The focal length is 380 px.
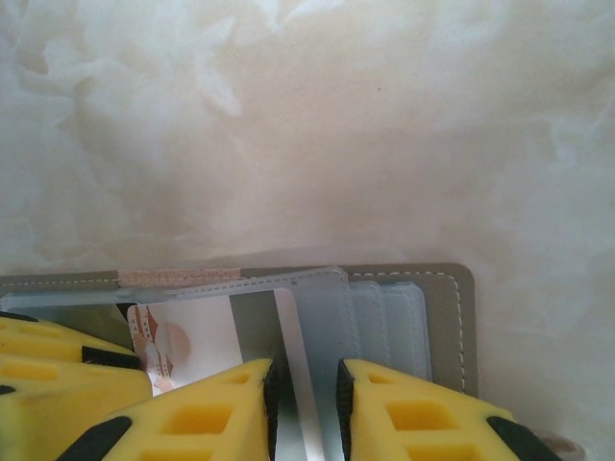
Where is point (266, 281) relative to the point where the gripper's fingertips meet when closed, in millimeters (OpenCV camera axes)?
(-11, -23, 4)

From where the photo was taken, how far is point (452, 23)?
0.276 ft

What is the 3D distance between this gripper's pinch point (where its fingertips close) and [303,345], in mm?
8

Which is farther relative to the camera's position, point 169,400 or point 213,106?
point 213,106

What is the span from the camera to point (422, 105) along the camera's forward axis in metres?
0.088

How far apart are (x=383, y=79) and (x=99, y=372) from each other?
9.6 centimetres

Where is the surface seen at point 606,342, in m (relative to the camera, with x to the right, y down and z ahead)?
(0.065, 0.023, 0.081)

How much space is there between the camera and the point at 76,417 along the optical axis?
2.92 inches

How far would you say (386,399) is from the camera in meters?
0.070

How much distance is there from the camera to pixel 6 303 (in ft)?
0.405

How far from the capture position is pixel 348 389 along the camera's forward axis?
82mm

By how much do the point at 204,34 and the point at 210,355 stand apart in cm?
8.7

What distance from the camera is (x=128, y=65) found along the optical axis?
0.361 feet

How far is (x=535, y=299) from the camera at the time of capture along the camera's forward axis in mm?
84

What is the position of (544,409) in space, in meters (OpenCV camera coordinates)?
(0.054, 0.040, 0.086)

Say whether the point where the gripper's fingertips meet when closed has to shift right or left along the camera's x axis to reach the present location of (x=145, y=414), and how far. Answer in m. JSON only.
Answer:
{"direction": "left", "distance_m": 0.029}

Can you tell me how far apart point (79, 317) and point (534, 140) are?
133 millimetres

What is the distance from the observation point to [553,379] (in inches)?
3.33

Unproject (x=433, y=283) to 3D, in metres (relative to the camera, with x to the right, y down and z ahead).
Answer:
(0.030, 0.012, 0.090)

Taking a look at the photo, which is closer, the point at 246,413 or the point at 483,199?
the point at 246,413

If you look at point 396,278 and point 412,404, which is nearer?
point 412,404

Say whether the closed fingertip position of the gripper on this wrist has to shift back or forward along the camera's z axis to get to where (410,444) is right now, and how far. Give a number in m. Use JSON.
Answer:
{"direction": "back", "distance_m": 0.037}

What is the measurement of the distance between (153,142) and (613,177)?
11.4cm

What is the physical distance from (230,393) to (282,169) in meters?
0.055
